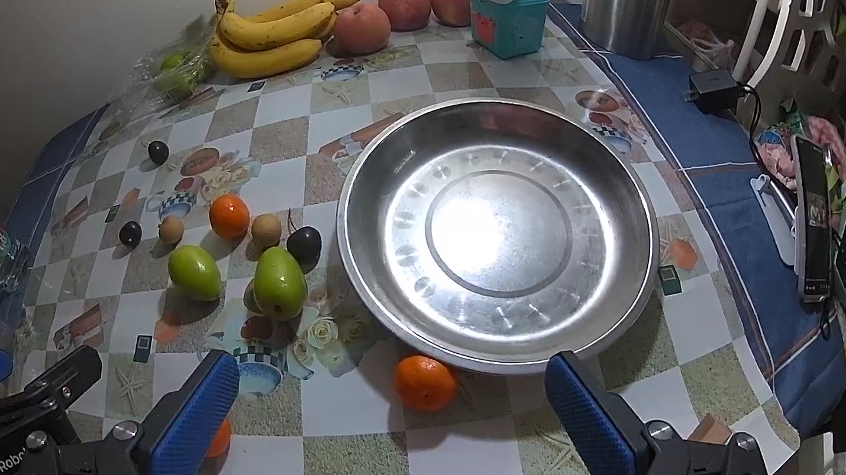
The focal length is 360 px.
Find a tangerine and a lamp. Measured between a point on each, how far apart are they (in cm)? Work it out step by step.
Tangerine: pixel (426, 382), depth ≈ 18.7 cm
Lamp: pixel (506, 9), depth ≈ 31.8 cm
Difference in the image plane ≈ 35.2 cm
Depth difference = 31.8 − 18.7 = 13.1 cm
Distance = √(difference in the image plane² + depth difference²) = √(35.2² + 13.1²) = 37.6 cm
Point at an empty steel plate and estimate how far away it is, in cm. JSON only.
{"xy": [616, 316], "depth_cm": 19.3}
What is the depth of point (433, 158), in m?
0.306
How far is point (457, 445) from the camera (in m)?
0.193
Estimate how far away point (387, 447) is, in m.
0.198
